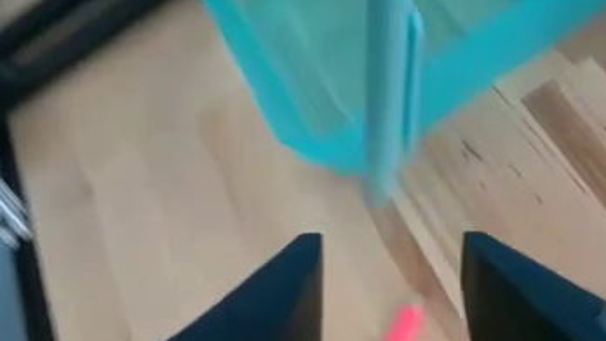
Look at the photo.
Which one is deeper in the image, the spot at pixel (147, 6) or the spot at pixel (596, 7)?
A: the spot at pixel (596, 7) B: the spot at pixel (147, 6)
=> B
Which one is deeper in the image, the spot at pixel (53, 2) or the spot at pixel (244, 267)?
A: the spot at pixel (53, 2) B: the spot at pixel (244, 267)
=> A
Which one is deeper in the image, the spot at pixel (424, 246) or the spot at pixel (2, 66)?
A: the spot at pixel (2, 66) B: the spot at pixel (424, 246)
=> A
In this picture, how far from the camera is the spot at pixel (117, 133)?
A: 41.0 cm B: 26.0 cm
=> A
